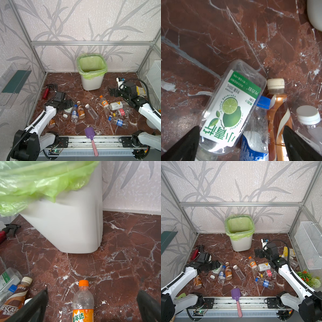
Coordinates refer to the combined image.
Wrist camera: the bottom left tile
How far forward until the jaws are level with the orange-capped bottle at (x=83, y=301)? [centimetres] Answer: 8.7 centimetres
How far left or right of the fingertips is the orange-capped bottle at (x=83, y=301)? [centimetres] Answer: left: 2.0 centimetres
